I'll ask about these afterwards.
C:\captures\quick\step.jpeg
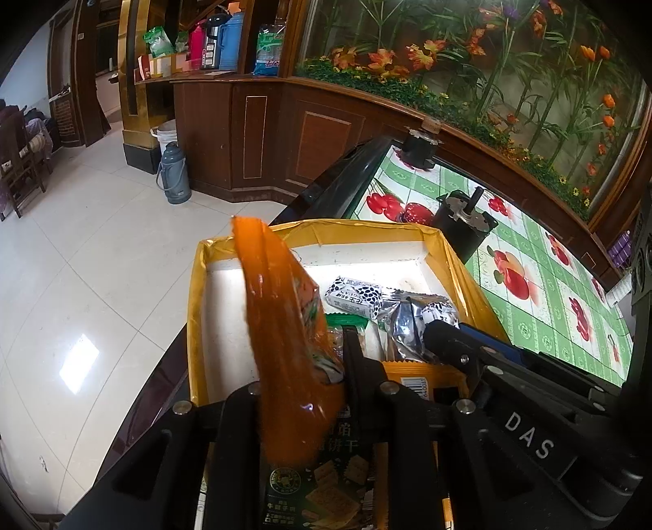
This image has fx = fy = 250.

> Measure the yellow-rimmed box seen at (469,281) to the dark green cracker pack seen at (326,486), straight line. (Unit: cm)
16.6 cm
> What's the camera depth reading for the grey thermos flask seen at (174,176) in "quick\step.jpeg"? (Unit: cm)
114.2 cm
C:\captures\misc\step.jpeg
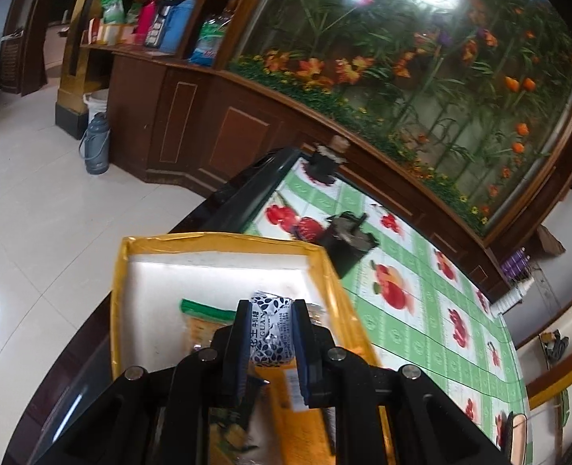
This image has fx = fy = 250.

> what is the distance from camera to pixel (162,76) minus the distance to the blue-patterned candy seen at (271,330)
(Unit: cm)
76.7 cm
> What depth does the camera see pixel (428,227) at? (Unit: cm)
121.4 cm
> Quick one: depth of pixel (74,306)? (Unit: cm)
66.5 cm
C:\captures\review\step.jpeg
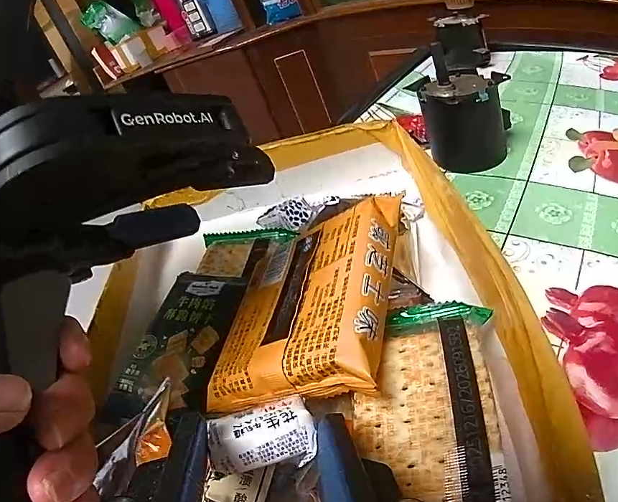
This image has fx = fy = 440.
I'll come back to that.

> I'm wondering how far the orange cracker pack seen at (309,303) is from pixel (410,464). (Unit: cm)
6.8 cm
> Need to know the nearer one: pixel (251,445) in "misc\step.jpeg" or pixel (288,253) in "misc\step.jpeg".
Pixel (251,445) in "misc\step.jpeg"
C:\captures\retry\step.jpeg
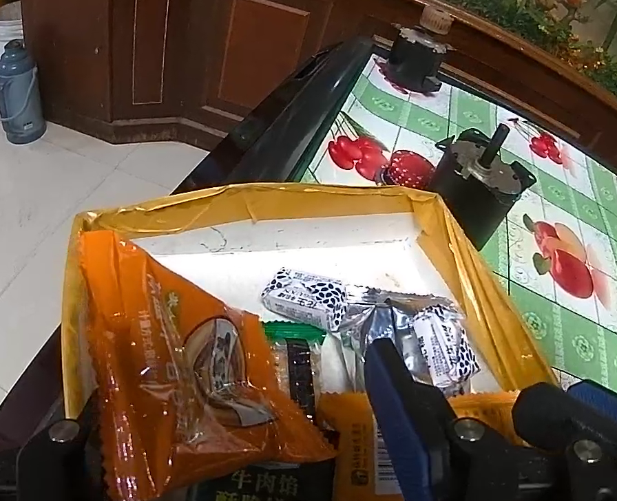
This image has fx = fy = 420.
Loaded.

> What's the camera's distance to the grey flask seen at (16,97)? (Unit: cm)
109.6 cm
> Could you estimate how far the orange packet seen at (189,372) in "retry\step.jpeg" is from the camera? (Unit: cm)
9.5 cm
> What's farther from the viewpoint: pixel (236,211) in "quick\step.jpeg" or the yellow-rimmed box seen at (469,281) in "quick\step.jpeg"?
Pixel (236,211) in "quick\step.jpeg"
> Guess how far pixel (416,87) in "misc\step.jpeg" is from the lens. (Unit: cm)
89.4 cm
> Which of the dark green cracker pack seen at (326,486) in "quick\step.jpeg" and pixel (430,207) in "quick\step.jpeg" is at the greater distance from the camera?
Pixel (430,207) in "quick\step.jpeg"
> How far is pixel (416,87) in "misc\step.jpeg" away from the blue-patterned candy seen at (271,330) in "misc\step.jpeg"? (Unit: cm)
125.2 cm
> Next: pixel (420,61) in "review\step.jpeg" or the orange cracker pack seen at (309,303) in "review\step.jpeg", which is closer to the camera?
The orange cracker pack seen at (309,303) in "review\step.jpeg"
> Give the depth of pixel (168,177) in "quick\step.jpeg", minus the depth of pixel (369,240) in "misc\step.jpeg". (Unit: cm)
84.2 cm
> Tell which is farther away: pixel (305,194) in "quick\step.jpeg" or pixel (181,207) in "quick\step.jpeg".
Pixel (181,207) in "quick\step.jpeg"
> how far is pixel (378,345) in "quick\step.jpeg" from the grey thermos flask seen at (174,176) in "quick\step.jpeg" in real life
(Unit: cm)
144.9 cm
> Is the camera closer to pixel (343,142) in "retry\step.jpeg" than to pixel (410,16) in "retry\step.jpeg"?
Yep
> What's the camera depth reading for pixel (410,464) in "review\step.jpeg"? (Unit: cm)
11.3 cm
